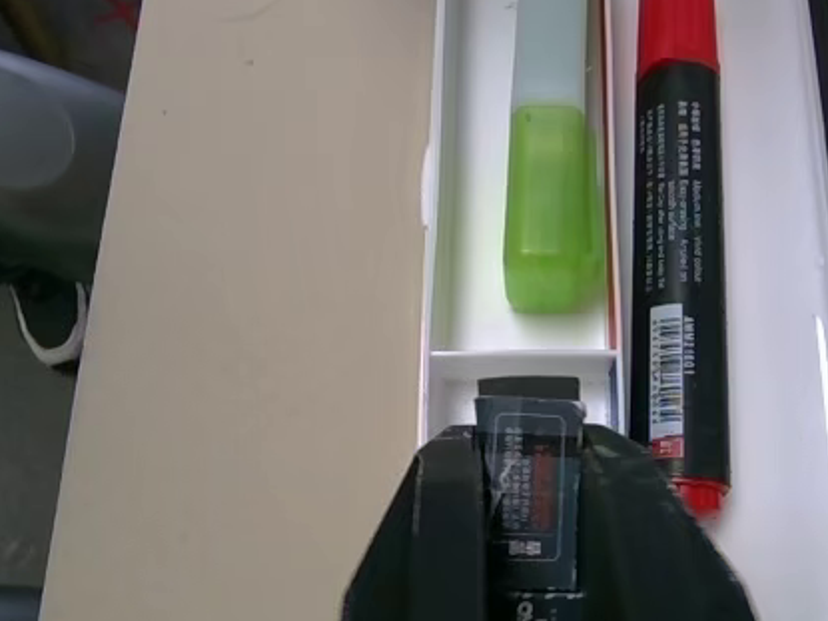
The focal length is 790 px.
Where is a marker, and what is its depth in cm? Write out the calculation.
Position in the image: (679, 234)
Opposite edges: (636, 237), (723, 234)
Size in pixels = √((723 - 636)² + (237 - 234)²) = 87 px
Physical size ≈ 1.7 cm
Depth = focal length × physical size / size in pixels = 790 × 1.7 / 87 = 15.4 cm
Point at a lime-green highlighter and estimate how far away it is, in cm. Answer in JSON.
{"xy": [553, 234], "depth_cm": 15.1}
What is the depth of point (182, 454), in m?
0.164
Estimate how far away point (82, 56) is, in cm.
105.9
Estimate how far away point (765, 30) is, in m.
0.178
